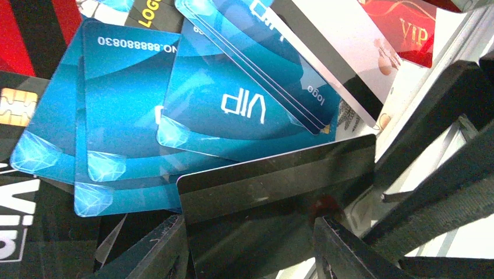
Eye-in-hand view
If this picture were projected onto a translucent screen, which side would the red card seen at (408, 29) be on for someone watching from behind it: left or right? Left
A mislabeled point sits on the credit cards seen at (222, 111) although it was supposed to mark the red card seen at (408, 29). Is the mistake an offset to the left or right? Left
Considering only the credit cards seen at (222, 111) and the red card seen at (408, 29), is the red card seen at (408, 29) in the foreground or the background? The background
When painting this scene from back to front, would the red card seen at (408, 29) be painted before the credit cards seen at (222, 111)? Yes
